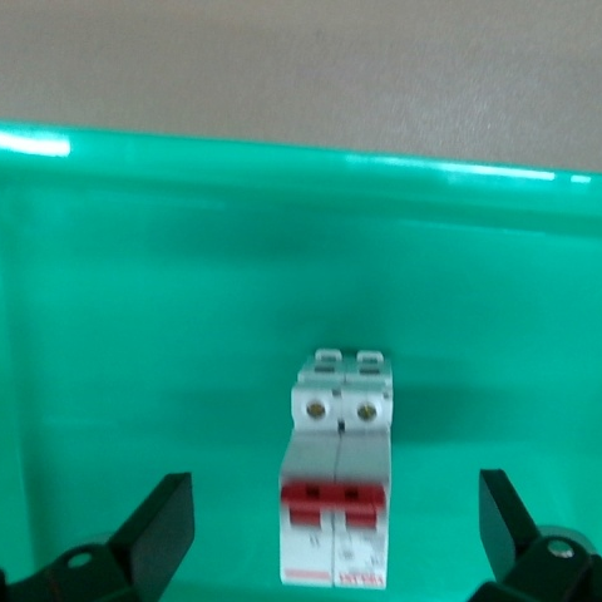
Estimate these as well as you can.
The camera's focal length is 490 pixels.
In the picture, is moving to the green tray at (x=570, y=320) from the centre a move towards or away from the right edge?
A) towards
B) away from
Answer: A) towards
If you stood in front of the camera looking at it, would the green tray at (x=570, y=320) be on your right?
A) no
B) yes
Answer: A) no
